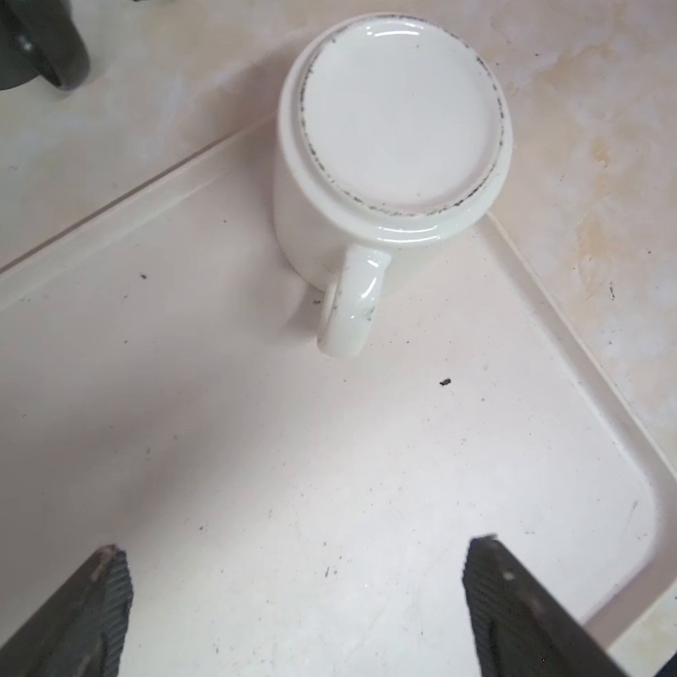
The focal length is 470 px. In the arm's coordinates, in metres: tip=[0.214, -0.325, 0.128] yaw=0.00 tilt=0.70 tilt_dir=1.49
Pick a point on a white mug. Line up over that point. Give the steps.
White mug: at (402, 122)
Spot straight below the gripper: (273, 497)
Error right in the picture ≈ 0.041 m
Error up in the picture ≈ 0.120 m
Picture right, in the arm's axes = (cos(yaw), sin(yaw)) = (cos(0.00), sin(0.00)) = (1.000, 0.000)
Picture up, in the arm's axes = (-sin(yaw), cos(yaw)) = (0.000, 1.000)
Move = error right × picture right + error up × picture up = 0.041 × (1.000, 0.000) + 0.120 × (0.000, 1.000) = (0.041, 0.120) m
Goal = tip + move = (0.214, -0.325) + (0.041, 0.120) = (0.255, -0.205) m
Distance to move = √(0.041² + 0.120²) = 0.127 m
Lined up before moving (within 0.02 m)? 0.127 ≥ 0.02, so no
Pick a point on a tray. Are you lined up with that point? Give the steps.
Tray: at (125, 489)
Spot straight below the gripper: (273, 497)
Error right in the picture ≈ -0.064 m
Error up in the picture ≈ 0.004 m
Picture right, in the arm's axes = (cos(yaw), sin(yaw)) = (cos(0.00), sin(0.00)) = (1.000, 0.000)
Picture up, in the arm's axes = (-sin(yaw), cos(yaw)) = (0.000, 1.000)
Move = error right × picture right + error up × picture up = -0.064 × (1.000, 0.000) + 0.004 × (0.000, 1.000) = (-0.064, 0.004) m
Goal = tip + move = (0.214, -0.325) + (-0.064, 0.004) = (0.150, -0.321) m
Distance to move = √((-0.064)² + 0.004²) = 0.064 m
Lined up (within 0.02 m)? 0.064 ≥ 0.02, so no
